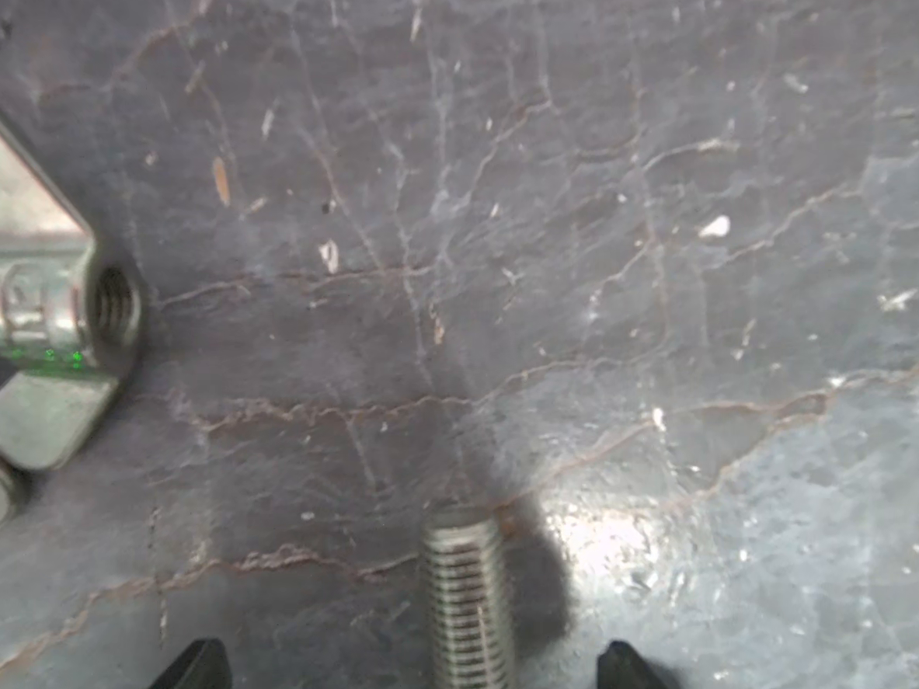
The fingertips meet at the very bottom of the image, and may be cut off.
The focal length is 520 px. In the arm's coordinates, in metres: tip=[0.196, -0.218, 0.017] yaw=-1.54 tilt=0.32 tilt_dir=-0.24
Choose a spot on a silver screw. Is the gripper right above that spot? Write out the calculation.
Silver screw: at (471, 635)
Where the gripper would land: (397, 638)
Gap right in the image ≈ 0.011 m
Gap up in the image ≈ 0.010 m
Image right, in the arm's axes = (cos(yaw), sin(yaw)) = (cos(-1.54), sin(-1.54)) = (0.031, -1.000)
Image up, in the arm's axes = (-sin(yaw), cos(yaw)) = (1.000, 0.031)
Move = gap right * image right + gap up * image up = 0.011 * (0.031, -1.000) + 0.010 * (1.000, 0.031) = (0.010, -0.011) m
Goal = tip + move = (0.196, -0.218) + (0.010, -0.011) = (0.206, -0.229) m
Distance to move = sqrt(0.010^2 + (-0.011)^2) = 0.015 m
Lined up (within 0.02 m)? 0.015 < 0.02, so yes
